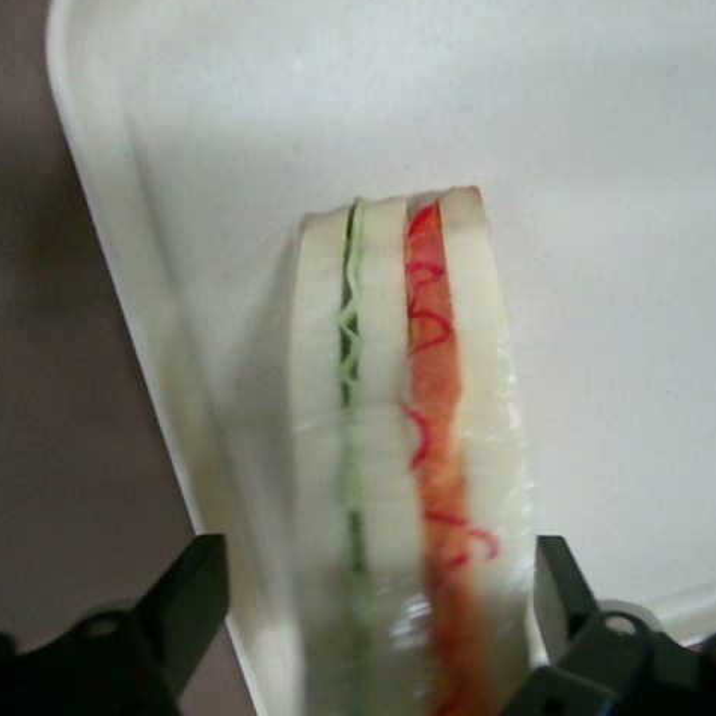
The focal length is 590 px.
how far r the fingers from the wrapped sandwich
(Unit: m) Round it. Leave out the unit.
0.06
